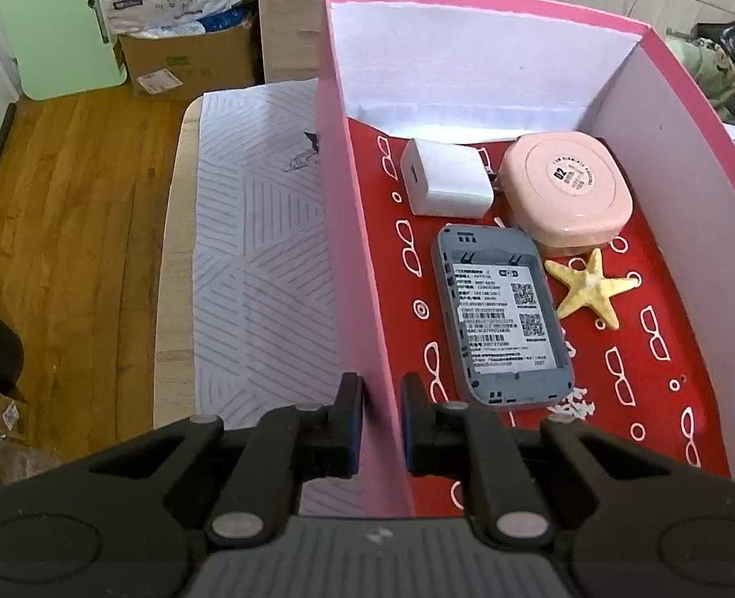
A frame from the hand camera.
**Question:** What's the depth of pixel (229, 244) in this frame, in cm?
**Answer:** Approx. 26.4 centimeters

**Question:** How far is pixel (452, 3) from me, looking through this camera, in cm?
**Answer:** Approx. 22.5 centimeters

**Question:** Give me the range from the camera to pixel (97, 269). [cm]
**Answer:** Approx. 102.0 centimeters

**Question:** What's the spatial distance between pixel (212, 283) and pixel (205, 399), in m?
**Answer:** Approx. 0.064 meters

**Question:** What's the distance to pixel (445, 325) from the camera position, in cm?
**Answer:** Approx. 23.2 centimeters

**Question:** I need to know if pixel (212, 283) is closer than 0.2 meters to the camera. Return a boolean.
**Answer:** False

